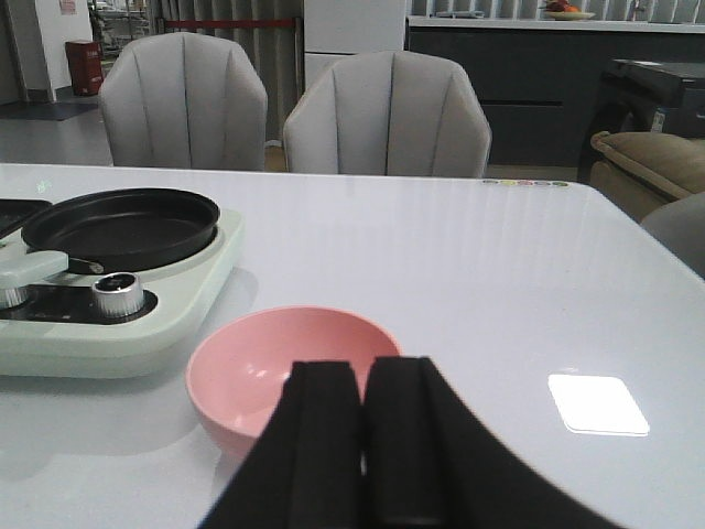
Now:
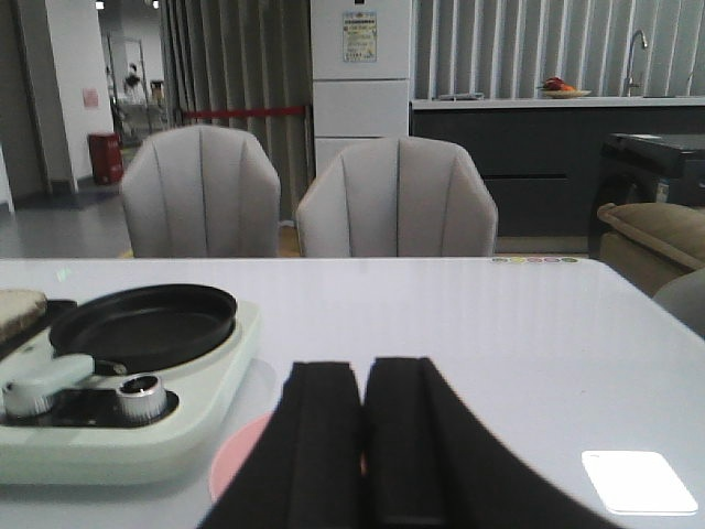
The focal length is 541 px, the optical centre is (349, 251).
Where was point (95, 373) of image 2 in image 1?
[70, 270]
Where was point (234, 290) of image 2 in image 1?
[216, 198]
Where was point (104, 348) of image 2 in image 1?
[79, 248]
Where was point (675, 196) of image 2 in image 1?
[671, 126]
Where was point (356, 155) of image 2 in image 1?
[347, 69]
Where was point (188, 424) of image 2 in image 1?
[167, 323]
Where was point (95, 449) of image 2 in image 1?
[70, 343]
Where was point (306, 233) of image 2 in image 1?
[293, 148]
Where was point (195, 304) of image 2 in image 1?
[175, 209]
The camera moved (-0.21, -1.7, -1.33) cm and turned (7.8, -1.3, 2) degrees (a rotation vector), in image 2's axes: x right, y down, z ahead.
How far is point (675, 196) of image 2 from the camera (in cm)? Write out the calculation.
Match in image 1: (671, 126)
Lens distortion: small
Corrected for the turn = (671, 126) rotated by (-7.8, 1.3, -2) degrees = (677, 189)
Shift in y = 189 - 196 = -7 px, too small to triangulate
Depth by eye ≈ 165.1 cm
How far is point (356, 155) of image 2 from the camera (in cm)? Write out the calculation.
Match in image 1: (347, 69)
Lens distortion: small
Corrected for the turn = (347, 69) rotated by (-7.8, 1.3, -2) degrees = (354, 148)
Shift in y = 148 - 155 = -7 px, too small to triangulate
Depth by eye ≈ 137.1 cm
